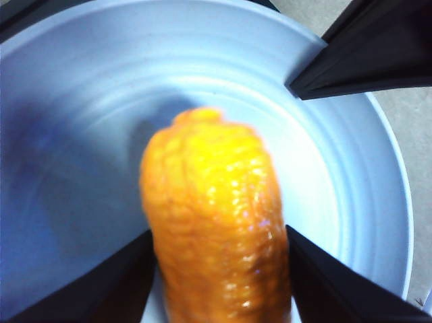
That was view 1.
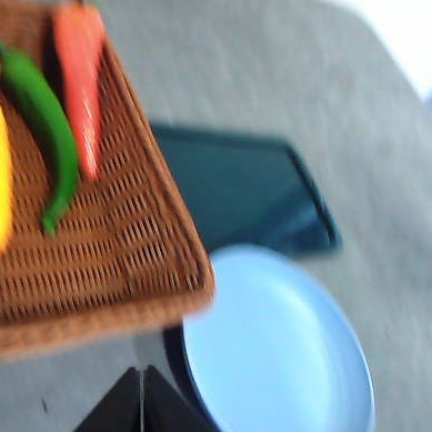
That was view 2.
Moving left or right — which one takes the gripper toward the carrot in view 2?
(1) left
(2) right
(1)
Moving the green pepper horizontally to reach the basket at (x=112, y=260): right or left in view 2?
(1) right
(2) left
(1)
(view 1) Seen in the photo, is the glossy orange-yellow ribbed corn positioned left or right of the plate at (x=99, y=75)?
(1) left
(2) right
(2)
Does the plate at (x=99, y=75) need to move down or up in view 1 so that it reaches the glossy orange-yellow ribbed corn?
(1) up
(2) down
(2)
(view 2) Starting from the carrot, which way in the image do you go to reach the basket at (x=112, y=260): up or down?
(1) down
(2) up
(1)
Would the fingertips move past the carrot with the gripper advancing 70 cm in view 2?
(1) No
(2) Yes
(2)
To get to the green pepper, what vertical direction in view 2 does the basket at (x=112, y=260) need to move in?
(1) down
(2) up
(2)
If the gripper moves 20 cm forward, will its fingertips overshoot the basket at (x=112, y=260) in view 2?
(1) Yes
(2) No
(2)
